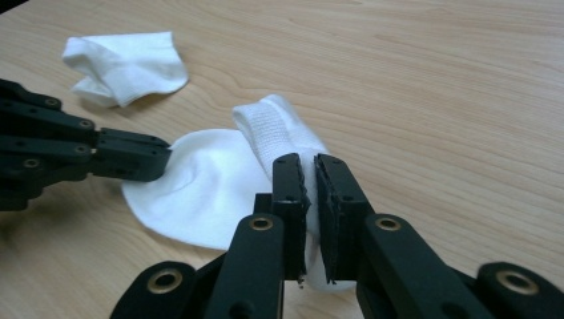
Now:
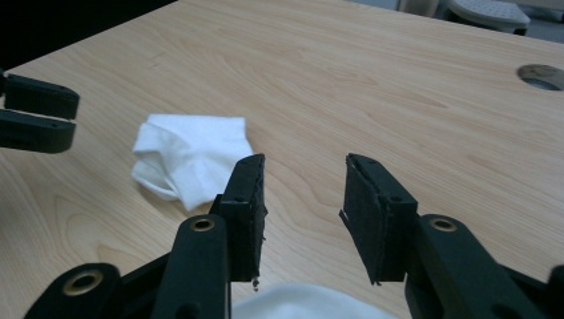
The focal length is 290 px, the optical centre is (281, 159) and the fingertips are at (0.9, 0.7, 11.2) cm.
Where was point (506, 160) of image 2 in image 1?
[407, 33]
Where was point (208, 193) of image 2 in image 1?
[138, 89]
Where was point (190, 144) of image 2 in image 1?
[121, 55]
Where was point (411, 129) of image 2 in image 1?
[327, 24]
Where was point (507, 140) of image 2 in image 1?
[411, 19]
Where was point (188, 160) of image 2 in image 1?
[118, 67]
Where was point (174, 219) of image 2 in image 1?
[113, 120]
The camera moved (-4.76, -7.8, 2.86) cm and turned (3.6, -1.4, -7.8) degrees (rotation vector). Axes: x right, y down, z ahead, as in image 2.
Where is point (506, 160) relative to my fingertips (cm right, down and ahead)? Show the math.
Same point in image 1: (407, 33)
Lens distortion: small
Corrected for the turn = (407, 33) rotated by (-3.6, 1.4, 7.8) degrees = (427, 71)
Disparity in y = 71 - 160 = -89 px
Pixels from centre = 71 - 159 = -88 px
Depth = (focal length · move down - pixels from centre · move ahead) / disparity = (290 · (-7.8) - (-88) · 2.86) / (-89) = (-2262 - (-251.68)) / (-89) = -2010.32 / (-89) = 22.6 cm
Right of the camera ≈ 17.7 cm
Down from the camera ≈ 0.1 cm
From the fingertips = (right, down, depth) - fingertips = (17.7, 0.1, 22.6) - (0.9, 0.7, 11.2) = (16.8, -0.6, 11.4) cm
Is that point where the fingertips would close? no
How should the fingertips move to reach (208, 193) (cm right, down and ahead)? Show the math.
Same point in image 1: (138, 89)
Lens distortion: small
Corrected for the turn = (138, 89) rotated by (-3.6, 1.4, 7.8) degrees = (158, 91)
Disparity in y = 91 - 193 = -102 px
Pixels from centre = 91 - 159 = -68 px
Depth = (focal length · move down - pixels from centre · move ahead) / disparity = (290 · (-7.8) - (-68) · 2.86) / (-102) = (-2262 - (-194.48)) / (-102) = -2067.52 / (-102) = 20.3 cm
Right of the camera = (x - centre x) · depth / focal length = (208 - 281) · 20.3 / 290 = -5.1 cm
Down from the camera = (y - centre y) · depth / focal length = (193 - 159) · 20.3 / 290 = 2.4 cm
From the fingertips = (right, down, depth) - fingertips = (-5.1, 2.4, 20.3) - (0.9, 0.7, 11.2) = (-6.0, 1.7, 9.1) cm
Is that point where the fingertips would close? no
